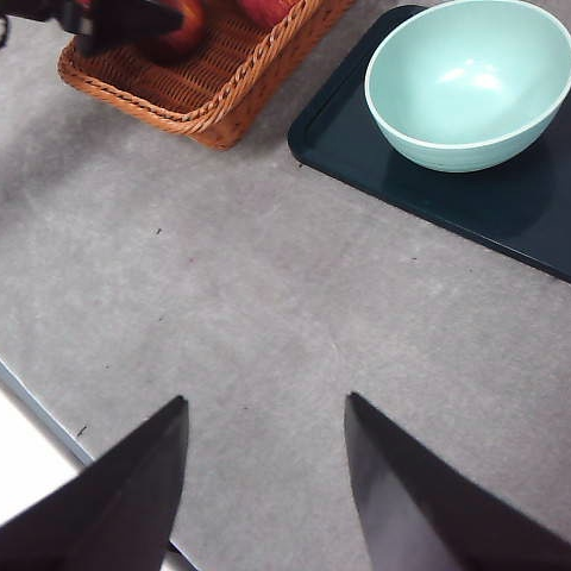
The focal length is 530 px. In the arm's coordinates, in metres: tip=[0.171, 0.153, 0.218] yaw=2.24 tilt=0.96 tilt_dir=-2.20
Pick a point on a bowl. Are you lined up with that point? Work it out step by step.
Bowl: at (470, 80)
Going straight down, the gripper lands at: (393, 523)
Offset right in the image ≈ 0.088 m
Offset up in the image ≈ 0.279 m
Image right, in the arm's axes = (cos(yaw), sin(yaw)) = (cos(2.24), sin(2.24)) = (-0.620, 0.784)
Image up, in the arm's axes = (-sin(yaw), cos(yaw)) = (-0.784, -0.620)
Move = offset right × image right + offset up × image up = 0.088 × (-0.620, 0.784) + 0.279 × (-0.784, -0.620) = (-0.273, -0.104) m
New position = tip + move = (0.171, 0.153) + (-0.273, -0.104) = (-0.102, 0.049) m
Length of the move = √((-0.273)² + (-0.104)²) = 0.292 m
Lined up (within 0.02 m)? 0.292 ≥ 0.02, so no
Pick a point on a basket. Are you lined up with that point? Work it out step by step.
Basket: at (176, 98)
Going straight down, the gripper lands at: (393, 523)
Offset right in the image ≈ -0.144 m
Offset up in the image ≈ 0.345 m
Image right, in the arm's axes = (cos(yaw), sin(yaw)) = (cos(2.24), sin(2.24)) = (-0.620, 0.784)
Image up, in the arm's axes = (-sin(yaw), cos(yaw)) = (-0.784, -0.620)
Move = offset right × image right + offset up × image up = -0.144 × (-0.620, 0.784) + 0.345 × (-0.784, -0.620) = (-0.181, -0.327) m
New position = tip + move = (0.171, 0.153) + (-0.181, -0.327) = (-0.010, -0.174) m
Length of the move = √((-0.181)² + (-0.327)²) = 0.374 m
Lined up (within 0.02 m)? 0.374 ≥ 0.02, so no
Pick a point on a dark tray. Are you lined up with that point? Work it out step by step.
Dark tray: at (554, 207)
Going straight down, the gripper lands at: (393, 523)
Offset right in the image ≈ 0.118 m
Offset up in the image ≈ 0.173 m
Image right, in the arm's axes = (cos(yaw), sin(yaw)) = (cos(2.24), sin(2.24)) = (-0.620, 0.784)
Image up, in the arm's axes = (-sin(yaw), cos(yaw)) = (-0.784, -0.620)
Move = offset right × image right + offset up × image up = 0.118 × (-0.620, 0.784) + 0.173 × (-0.784, -0.620) = (-0.209, -0.015) m
New position = tip + move = (0.171, 0.153) + (-0.209, -0.015) = (-0.038, 0.138) m
Length of the move = √((-0.209)² + (-0.015)²) = 0.210 m
Lined up (within 0.02 m)? 0.210 ≥ 0.02, so no
